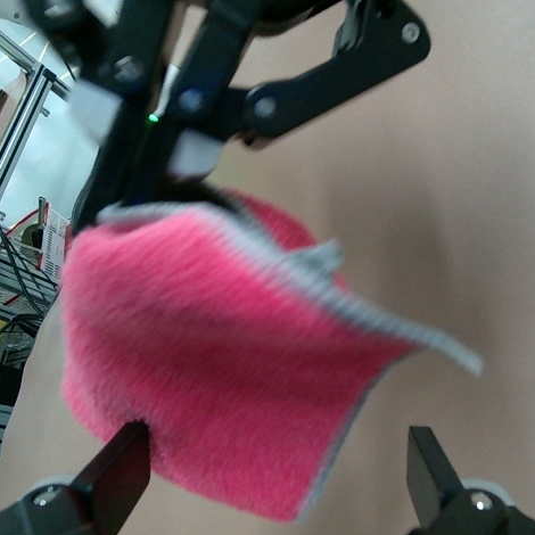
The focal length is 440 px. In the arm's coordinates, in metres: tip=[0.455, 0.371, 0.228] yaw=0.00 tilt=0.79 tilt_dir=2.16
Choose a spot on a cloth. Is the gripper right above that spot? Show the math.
Cloth: at (207, 364)
Spot straight below the gripper: (282, 435)
Gap right in the picture ≈ 0.000 m
Gap up in the picture ≈ 0.015 m
Picture right, in the arm's axes = (cos(yaw), sin(yaw)) = (cos(0.00), sin(0.00)) = (1.000, 0.000)
Picture up, in the arm's axes = (-sin(yaw), cos(yaw)) = (0.000, 1.000)
Move = gap right × picture right + gap up × picture up = 0.000 × (1.000, 0.000) + 0.015 × (0.000, 1.000) = (0.000, 0.015) m
New position = tip + move = (0.455, 0.371) + (0.000, 0.015) = (0.455, 0.386) m
Length of the move = √(0.000² + 0.015²) = 0.015 m
Lined up (within 0.02 m)? 0.015 < 0.02, so yes
